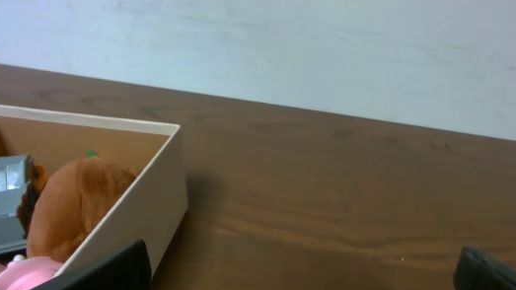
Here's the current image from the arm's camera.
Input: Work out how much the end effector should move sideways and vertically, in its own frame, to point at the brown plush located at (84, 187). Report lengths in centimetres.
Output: It's 15.6 centimetres to the left and 4.7 centimetres down.
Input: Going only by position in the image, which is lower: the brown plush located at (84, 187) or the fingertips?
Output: The fingertips are lower in the image.
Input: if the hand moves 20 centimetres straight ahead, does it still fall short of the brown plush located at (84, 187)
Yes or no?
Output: no
